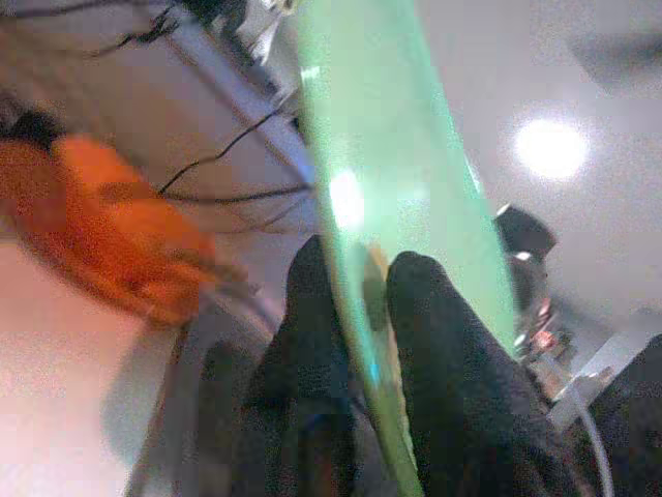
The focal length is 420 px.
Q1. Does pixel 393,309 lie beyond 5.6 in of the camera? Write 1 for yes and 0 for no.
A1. 0

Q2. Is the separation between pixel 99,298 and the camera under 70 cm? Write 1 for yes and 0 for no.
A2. 1

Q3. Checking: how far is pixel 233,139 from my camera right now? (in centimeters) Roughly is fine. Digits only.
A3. 54

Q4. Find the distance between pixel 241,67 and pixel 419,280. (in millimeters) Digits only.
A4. 500

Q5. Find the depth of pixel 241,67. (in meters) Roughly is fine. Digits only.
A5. 0.50

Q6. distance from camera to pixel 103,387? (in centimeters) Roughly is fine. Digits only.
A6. 26

